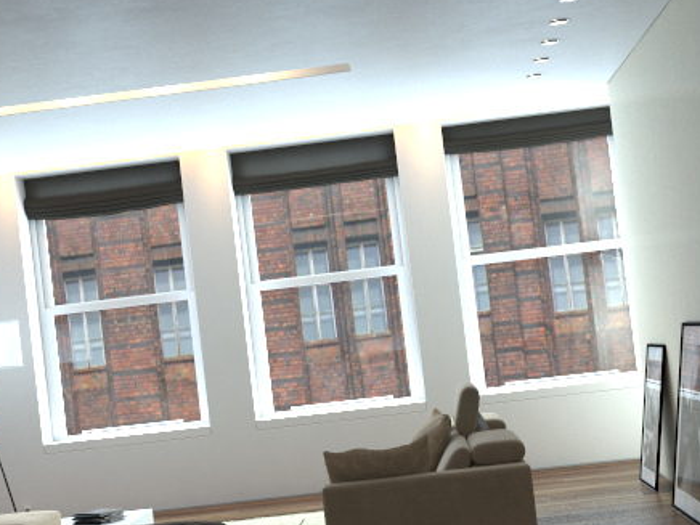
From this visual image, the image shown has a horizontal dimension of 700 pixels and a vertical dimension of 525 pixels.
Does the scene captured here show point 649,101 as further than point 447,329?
No

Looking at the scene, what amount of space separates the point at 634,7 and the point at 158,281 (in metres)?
5.60

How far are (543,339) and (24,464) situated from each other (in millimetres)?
4577

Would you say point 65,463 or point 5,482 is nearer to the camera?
point 5,482

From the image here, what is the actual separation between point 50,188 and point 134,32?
528 cm

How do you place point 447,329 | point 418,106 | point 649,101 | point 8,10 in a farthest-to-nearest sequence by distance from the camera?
point 447,329, point 418,106, point 649,101, point 8,10

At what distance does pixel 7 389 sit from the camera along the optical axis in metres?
12.1

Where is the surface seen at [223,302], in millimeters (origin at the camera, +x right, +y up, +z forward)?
(-1072, -342, 12089)

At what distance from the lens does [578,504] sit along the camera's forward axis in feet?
31.1

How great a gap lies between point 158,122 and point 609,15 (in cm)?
352

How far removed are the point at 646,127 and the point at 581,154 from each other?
2.84 meters

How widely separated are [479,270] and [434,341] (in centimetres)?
80

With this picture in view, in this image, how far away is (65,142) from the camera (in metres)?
10.7

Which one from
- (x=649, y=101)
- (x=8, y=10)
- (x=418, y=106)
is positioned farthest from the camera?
(x=418, y=106)

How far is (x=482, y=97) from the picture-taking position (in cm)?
1097

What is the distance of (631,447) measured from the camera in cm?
1186

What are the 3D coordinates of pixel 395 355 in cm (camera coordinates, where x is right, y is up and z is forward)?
(40, -81, 1233)

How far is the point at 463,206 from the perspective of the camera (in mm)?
12390

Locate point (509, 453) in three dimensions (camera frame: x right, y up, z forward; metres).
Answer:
(0.78, -0.93, 6.93)

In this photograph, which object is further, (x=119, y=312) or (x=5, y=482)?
(x=119, y=312)

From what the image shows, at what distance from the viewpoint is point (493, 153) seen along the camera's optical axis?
12402 mm

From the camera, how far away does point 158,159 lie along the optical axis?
1228 centimetres

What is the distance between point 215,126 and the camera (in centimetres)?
1083
